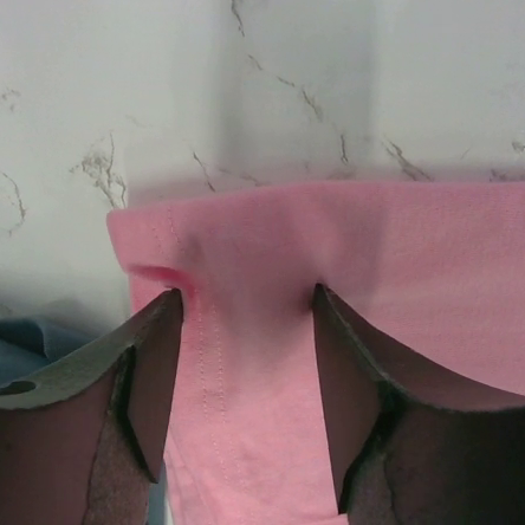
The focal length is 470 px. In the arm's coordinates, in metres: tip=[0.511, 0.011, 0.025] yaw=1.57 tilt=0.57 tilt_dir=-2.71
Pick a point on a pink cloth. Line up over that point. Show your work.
Pink cloth: pixel (492, 277)
Spot straight below the gripper: (247, 296)
Error right in the picture ~ 0.073 m
Error up in the picture ~ 0.012 m
Picture right, in the arm's axes = (cos(yaw), sin(yaw)) = (cos(1.57), sin(1.57)) = (0.001, 1.000)
Picture up, in the arm's axes = (-sin(yaw), cos(yaw)) = (-1.000, 0.001)
Move = error right * picture right + error up * picture up = 0.073 * (0.001, 1.000) + 0.012 * (-1.000, 0.001) = (-0.012, 0.073) m
New position = tip + move = (0.511, 0.011) + (-0.012, 0.073) = (0.499, 0.084) m
Distance to move = sqrt((-0.012)**2 + 0.073**2) = 0.074 m
Lined up already (within 0.02 m)? 0.074 >= 0.02, so no
